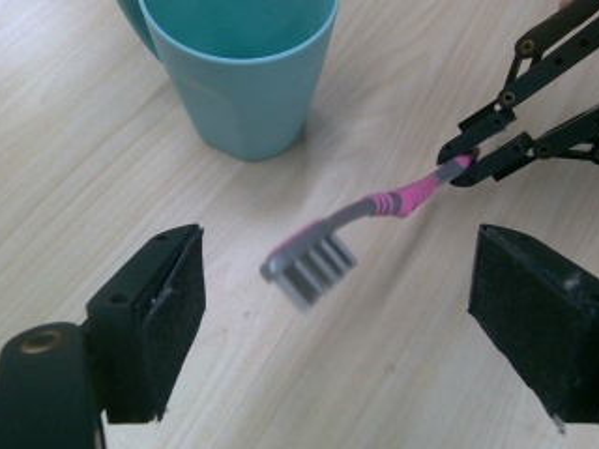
From the camera, how far is the teal mug seen at x=242, y=70 in meters?
0.167m or so.
I need to know which is nearer the camera, the spot at pixel x=42, y=180 or the spot at pixel x=442, y=55.
The spot at pixel x=42, y=180 is closer to the camera.
Distance from the teal mug seen at x=242, y=70 to the spot at pixel x=214, y=307 in meters?
It comes to 0.130m.
what is distance of the spot at pixel x=412, y=390 to the camera
Use meters.
I'd say 0.224m.
How far into the scene is the spot at pixel x=45, y=62, counting from the camera in meters?
It's roughly 0.271m from the lens.
